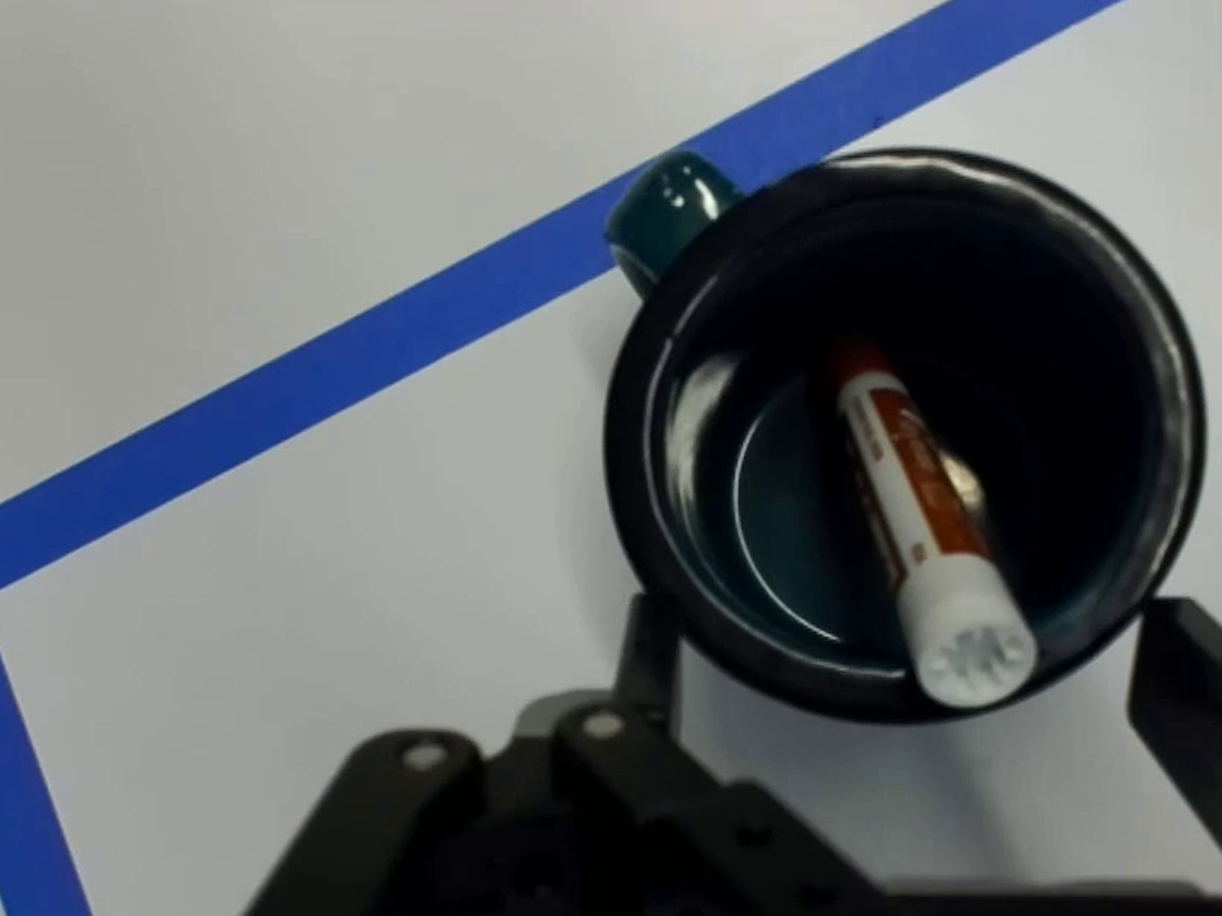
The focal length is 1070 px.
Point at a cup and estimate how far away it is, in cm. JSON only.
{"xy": [916, 249], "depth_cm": 20.4}
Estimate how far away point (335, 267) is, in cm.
30.3
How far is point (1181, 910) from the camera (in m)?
0.094
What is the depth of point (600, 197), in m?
0.294
